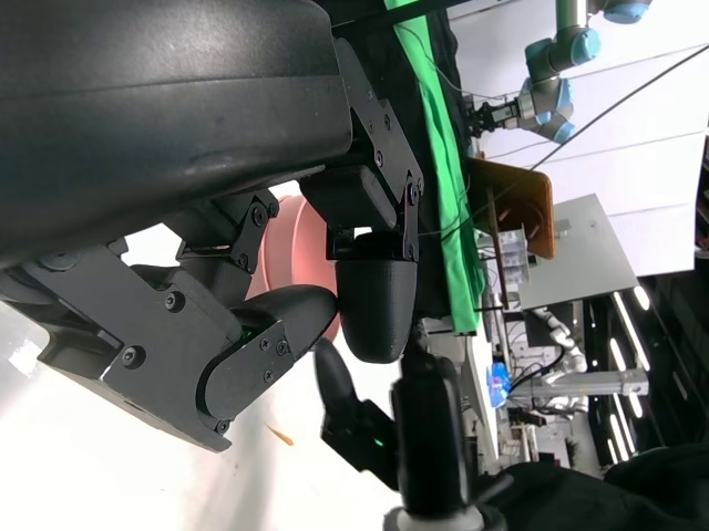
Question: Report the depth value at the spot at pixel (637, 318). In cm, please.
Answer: Estimated at 518.3 cm.

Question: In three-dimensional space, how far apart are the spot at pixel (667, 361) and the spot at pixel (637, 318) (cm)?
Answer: 56.0 cm

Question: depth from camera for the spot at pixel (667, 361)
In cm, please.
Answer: The camera is 499.3 cm from the spot at pixel (667, 361).

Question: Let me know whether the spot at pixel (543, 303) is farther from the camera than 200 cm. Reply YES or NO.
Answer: NO

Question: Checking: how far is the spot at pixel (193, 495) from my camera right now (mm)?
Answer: Approximately 263 mm.

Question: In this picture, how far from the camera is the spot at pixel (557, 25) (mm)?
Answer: 1189 mm.

